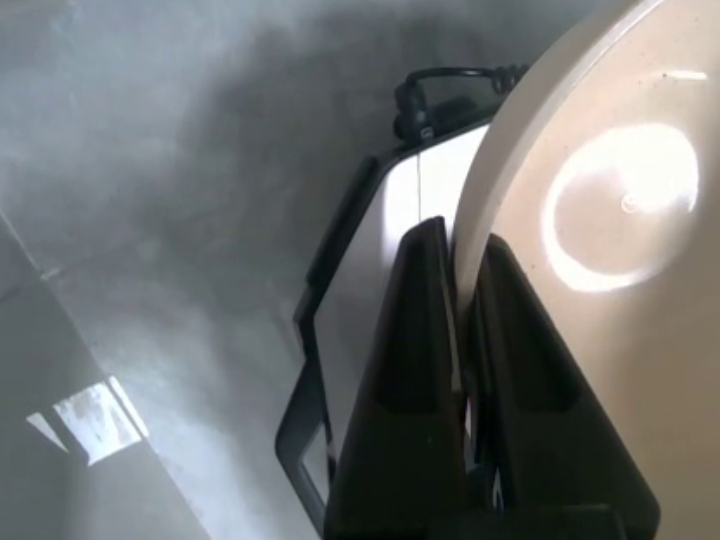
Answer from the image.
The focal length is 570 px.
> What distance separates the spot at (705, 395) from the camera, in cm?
17.1 cm
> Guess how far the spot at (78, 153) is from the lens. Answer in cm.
63.6 cm
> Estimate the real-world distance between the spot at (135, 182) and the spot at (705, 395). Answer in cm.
61.6 cm
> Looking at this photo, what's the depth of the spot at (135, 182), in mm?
653 mm
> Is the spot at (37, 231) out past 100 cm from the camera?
no
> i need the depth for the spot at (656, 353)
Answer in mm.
178 mm
